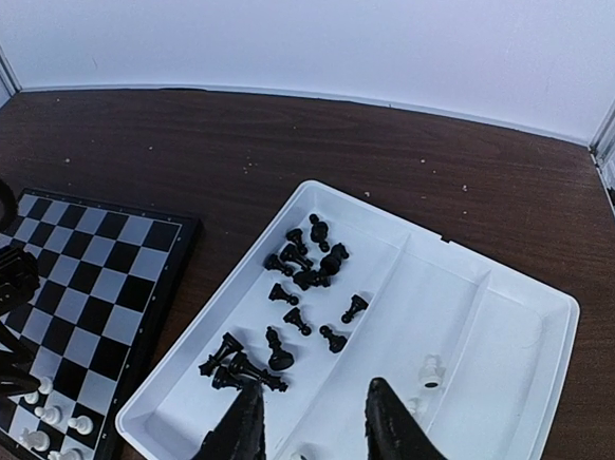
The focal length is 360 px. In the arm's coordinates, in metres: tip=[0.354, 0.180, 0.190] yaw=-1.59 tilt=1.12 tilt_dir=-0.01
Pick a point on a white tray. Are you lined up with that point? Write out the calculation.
White tray: pixel (543, 376)
Spot straight below the gripper: (325, 434)
Error right in the image ~ 0.178 m
Error up in the image ~ 0.019 m
Image right, in the arm's axes = (cos(yaw), sin(yaw)) = (cos(-1.59), sin(-1.59)) = (-0.019, -1.000)
Image up, in the arm's axes = (-sin(yaw), cos(yaw)) = (1.000, -0.019)
Move = error right * image right + error up * image up = 0.178 * (-0.019, -1.000) + 0.019 * (1.000, -0.019) = (0.016, -0.178) m
Target = tip + move = (0.354, 0.180) + (0.016, -0.178) = (0.370, 0.002) m
Distance to move = sqrt(0.016**2 + (-0.178)**2) = 0.179 m
Lined up (within 0.02 m)? 0.179 >= 0.02, so no
